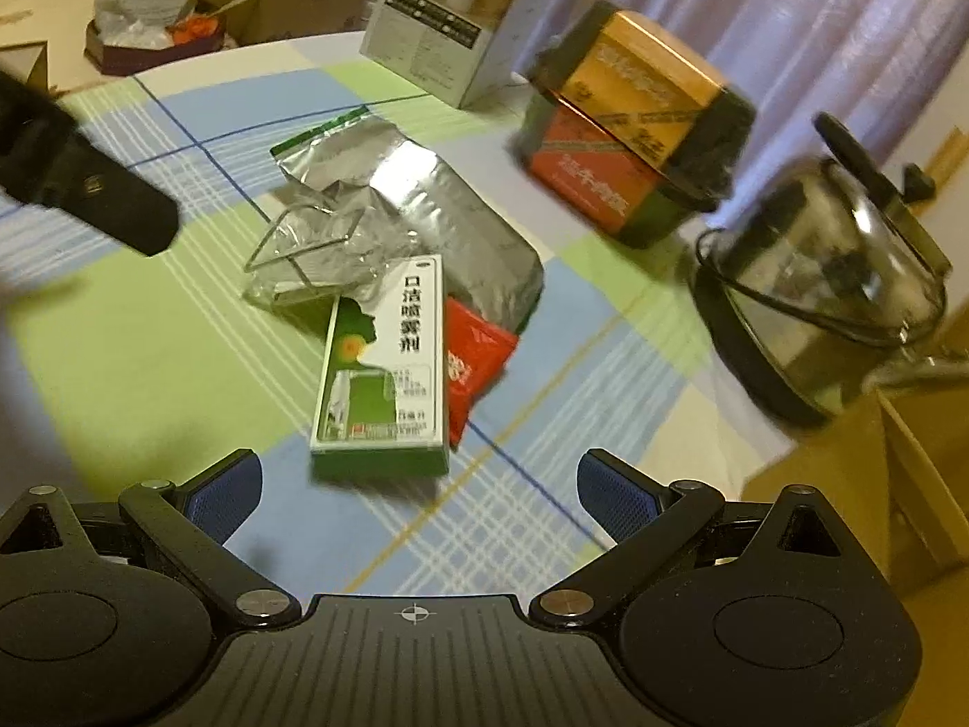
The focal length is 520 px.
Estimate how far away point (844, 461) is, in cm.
21.0
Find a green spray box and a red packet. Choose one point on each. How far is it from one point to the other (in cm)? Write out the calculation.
Green spray box: at (378, 423), depth: about 20.7 cm
Red packet: at (478, 348), depth: about 27.9 cm
Difference in the image plane: about 5.6 cm
Depth difference = 27.9 - 20.7 = 7.2 cm
Distance = sqrt(difference in the image plane^2 + depth difference^2) = sqrt(5.6^2 + 7.2^2) = 9.1 cm
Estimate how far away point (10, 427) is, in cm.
17.7
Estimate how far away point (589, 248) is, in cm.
41.4
